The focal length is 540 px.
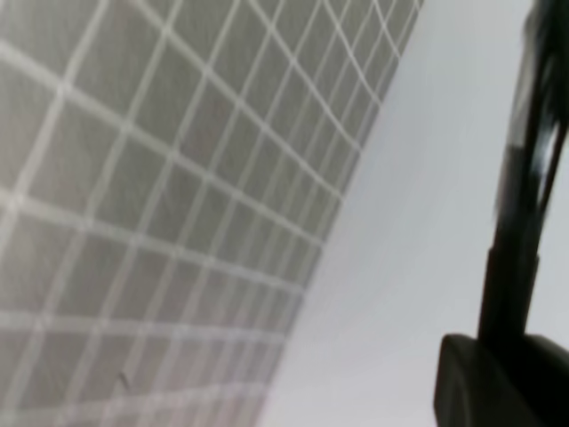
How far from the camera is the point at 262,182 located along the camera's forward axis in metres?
0.454

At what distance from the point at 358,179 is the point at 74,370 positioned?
367 millimetres

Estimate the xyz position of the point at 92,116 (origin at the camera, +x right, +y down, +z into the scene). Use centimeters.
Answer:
(-9.4, -5.8, 28.0)

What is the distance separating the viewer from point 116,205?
317 mm

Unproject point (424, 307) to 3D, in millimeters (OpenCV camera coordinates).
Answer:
(145, 75, 527)

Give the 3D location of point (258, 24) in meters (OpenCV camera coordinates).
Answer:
(-0.012, -0.143, 0.378)

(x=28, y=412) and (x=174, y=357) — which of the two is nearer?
(x=28, y=412)

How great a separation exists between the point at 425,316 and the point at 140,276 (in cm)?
29.3

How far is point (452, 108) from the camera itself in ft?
1.847

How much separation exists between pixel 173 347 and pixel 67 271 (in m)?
0.136

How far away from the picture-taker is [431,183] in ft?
1.818

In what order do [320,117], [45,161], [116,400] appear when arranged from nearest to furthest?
[45,161] → [116,400] → [320,117]

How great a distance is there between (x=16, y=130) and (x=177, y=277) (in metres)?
0.172

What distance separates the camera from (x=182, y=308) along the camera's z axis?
0.408 metres

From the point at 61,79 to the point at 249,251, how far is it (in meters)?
0.242

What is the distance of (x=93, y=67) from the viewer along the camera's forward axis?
0.271 meters

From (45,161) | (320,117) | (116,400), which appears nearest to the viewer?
(45,161)

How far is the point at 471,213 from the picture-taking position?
53.4 centimetres

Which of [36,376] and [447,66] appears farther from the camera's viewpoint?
[447,66]

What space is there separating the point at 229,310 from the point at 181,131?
0.601ft

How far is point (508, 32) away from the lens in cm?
55.9

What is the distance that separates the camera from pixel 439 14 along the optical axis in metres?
0.593
